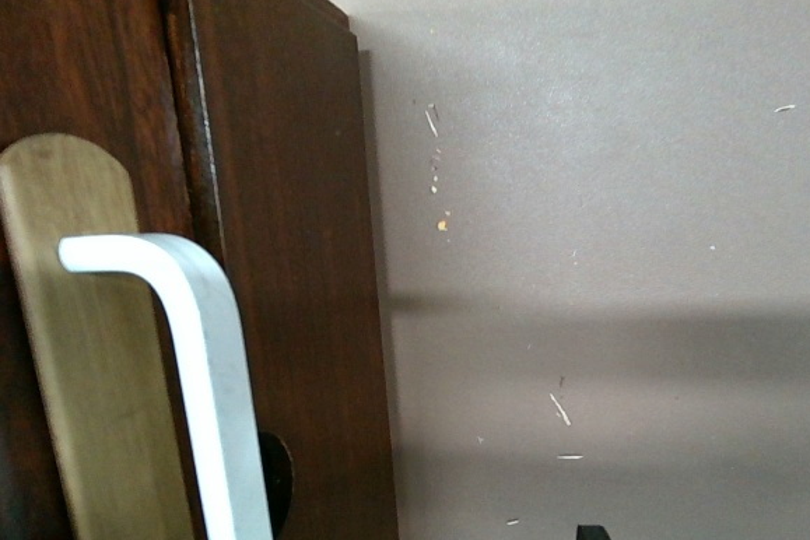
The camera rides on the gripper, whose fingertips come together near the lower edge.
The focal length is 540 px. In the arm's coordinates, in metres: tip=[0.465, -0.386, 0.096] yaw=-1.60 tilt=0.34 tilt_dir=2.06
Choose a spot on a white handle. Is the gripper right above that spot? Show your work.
White handle: at (190, 286)
Going straight down, the gripper lands at: (492, 411)
Gap right in the picture ≈ -0.025 m
Gap up in the picture ≈ 0.085 m
Picture right, in the arm's axes = (cos(yaw), sin(yaw)) = (cos(-1.60), sin(-1.60)) = (-0.029, -1.000)
Picture up, in the arm's axes = (-sin(yaw), cos(yaw)) = (1.000, -0.029)
Move = gap right × picture right + gap up × picture up = -0.025 × (-0.029, -1.000) + 0.085 × (1.000, -0.029) = (0.086, 0.023) m
New position = tip + move = (0.465, -0.386) + (0.086, 0.023) = (0.551, -0.363) m
Distance to move = √(0.086² + 0.023²) = 0.089 m
Lined up (within 0.02 m)? 0.089 ≥ 0.02, so no
